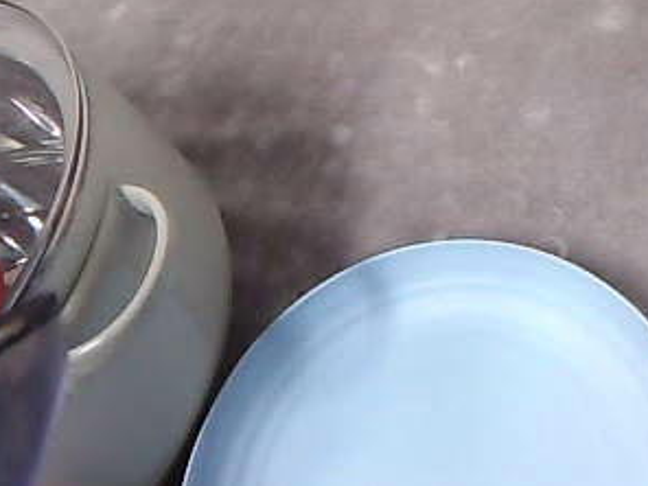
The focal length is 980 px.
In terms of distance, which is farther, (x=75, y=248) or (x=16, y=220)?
(x=16, y=220)

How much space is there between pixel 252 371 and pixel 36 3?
36.2cm

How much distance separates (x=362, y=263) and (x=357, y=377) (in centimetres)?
4.7

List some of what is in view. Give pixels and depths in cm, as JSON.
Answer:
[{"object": "steamer", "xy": [132, 331], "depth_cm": 33.5}, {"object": "blue plate", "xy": [447, 449], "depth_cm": 39.2}]

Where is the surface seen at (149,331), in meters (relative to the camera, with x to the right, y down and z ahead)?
(-0.062, 0.031, 0.365)

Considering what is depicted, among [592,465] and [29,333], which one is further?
[592,465]

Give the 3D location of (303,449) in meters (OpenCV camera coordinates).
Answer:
(-0.008, 0.084, 0.417)

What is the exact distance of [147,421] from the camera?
0.39 metres

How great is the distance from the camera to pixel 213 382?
450mm

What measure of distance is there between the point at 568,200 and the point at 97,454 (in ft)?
0.71

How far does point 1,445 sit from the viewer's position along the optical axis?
114 millimetres

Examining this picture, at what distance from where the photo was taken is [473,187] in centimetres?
44.8

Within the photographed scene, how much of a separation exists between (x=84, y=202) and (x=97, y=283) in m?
0.03

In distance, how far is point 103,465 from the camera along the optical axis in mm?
378

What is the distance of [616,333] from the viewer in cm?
37.2

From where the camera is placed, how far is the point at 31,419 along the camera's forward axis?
12.1cm

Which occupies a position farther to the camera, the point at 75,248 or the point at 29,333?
the point at 75,248

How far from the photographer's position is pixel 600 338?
0.38 m
